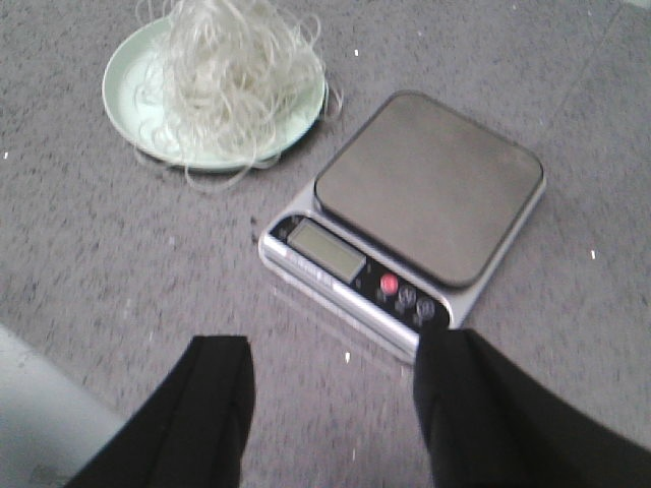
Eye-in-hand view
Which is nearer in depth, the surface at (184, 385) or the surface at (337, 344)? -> the surface at (184, 385)
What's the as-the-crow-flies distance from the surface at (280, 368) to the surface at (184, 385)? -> 236 mm
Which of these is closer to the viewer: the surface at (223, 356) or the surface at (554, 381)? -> the surface at (223, 356)
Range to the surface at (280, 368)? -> 331 mm
